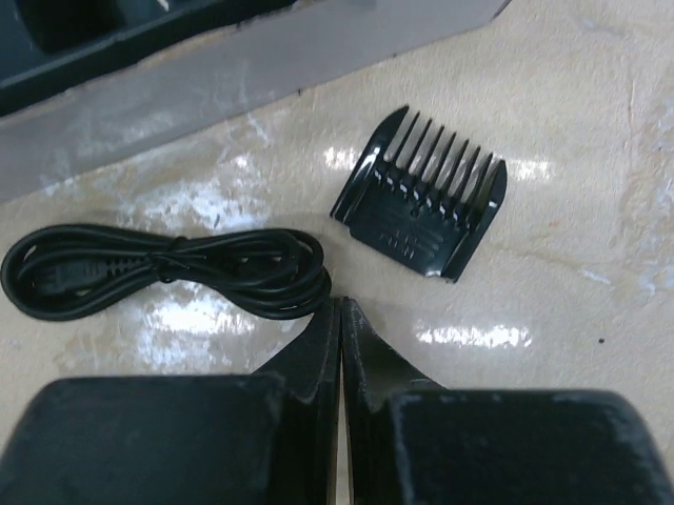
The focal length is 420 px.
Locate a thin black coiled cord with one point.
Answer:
(158, 276)

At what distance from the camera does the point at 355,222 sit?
139 millimetres

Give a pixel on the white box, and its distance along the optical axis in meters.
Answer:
(263, 84), 0.125 meters

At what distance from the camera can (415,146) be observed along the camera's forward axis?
0.138 metres

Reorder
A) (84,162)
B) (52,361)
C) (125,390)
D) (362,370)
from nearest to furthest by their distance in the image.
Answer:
(125,390) → (362,370) → (84,162) → (52,361)

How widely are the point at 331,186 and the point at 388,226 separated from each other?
0.084 ft

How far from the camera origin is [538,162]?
14.5 cm

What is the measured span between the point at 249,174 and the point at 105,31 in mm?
61

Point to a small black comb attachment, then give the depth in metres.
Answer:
[421,205], 0.137 metres

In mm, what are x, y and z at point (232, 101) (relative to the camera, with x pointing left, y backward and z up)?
(36, -130, 50)

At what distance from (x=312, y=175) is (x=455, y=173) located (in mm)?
49

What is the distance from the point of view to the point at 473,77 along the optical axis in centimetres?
14.1

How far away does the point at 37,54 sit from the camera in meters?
0.091

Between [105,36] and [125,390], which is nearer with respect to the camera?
[125,390]

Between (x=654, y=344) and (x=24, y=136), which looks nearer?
(x=24, y=136)

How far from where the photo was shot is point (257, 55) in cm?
10.4

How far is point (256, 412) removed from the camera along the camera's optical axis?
0.106 ft

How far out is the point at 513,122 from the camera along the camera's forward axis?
143 mm

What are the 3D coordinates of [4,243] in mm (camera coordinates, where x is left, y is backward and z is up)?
(127, -152, 6)

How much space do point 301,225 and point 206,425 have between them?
12.0 cm
